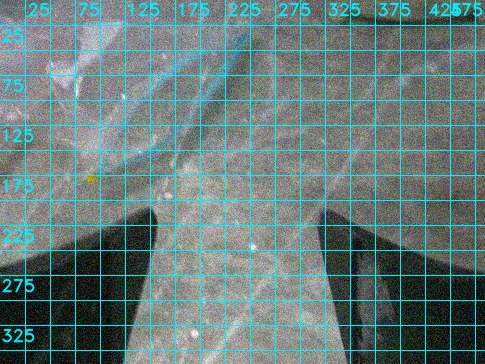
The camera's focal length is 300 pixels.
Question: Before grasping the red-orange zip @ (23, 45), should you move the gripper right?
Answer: no

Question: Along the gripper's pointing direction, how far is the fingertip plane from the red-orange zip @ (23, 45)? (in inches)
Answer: 11.6 inches

